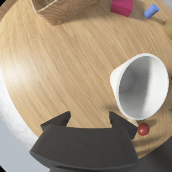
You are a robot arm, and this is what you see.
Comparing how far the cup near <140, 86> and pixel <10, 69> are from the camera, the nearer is the cup near <140, 86>.
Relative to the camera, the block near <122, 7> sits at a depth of 10 cm.
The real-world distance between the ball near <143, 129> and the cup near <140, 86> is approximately 14 cm.
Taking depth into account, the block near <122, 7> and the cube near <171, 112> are 37 cm apart.
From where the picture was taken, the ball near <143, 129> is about 15 cm away.
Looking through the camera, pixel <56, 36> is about 16 cm away.
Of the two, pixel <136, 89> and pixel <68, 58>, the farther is pixel <68, 58>.
